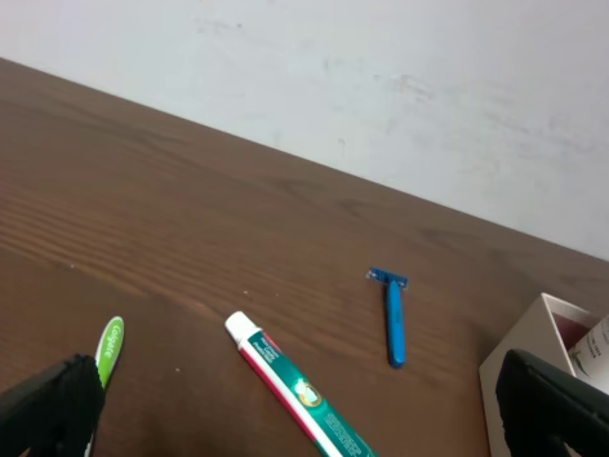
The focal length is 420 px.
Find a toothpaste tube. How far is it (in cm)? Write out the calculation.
Location: (325, 426)
Edges: (283, 403), (307, 381)
Span in the image = √((307 − 283)² + (403 − 381)²) = 33 px
Actual span ≈ 2.0 cm
Depth = focal length × actual span ÷ span in the image = 420 × 2.0 ÷ 33 = 25.5 cm
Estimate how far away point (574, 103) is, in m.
0.53
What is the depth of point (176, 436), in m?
0.24
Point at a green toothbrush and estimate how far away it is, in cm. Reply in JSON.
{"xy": [110, 345], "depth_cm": 26.1}
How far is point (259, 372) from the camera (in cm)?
27.7
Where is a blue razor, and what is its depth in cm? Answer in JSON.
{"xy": [396, 282], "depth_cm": 40.3}
